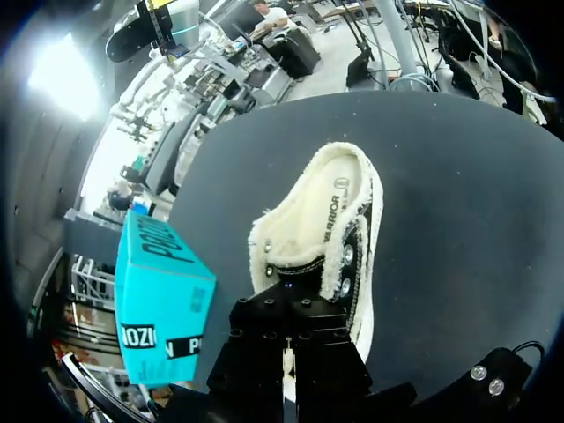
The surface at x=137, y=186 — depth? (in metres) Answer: 3.50
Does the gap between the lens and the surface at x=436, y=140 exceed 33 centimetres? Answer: no
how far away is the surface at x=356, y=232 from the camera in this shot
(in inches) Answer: 4
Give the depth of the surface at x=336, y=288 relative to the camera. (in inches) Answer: 4
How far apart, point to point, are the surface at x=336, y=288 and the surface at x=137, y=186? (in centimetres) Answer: 518
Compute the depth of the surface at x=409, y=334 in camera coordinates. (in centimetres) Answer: 12
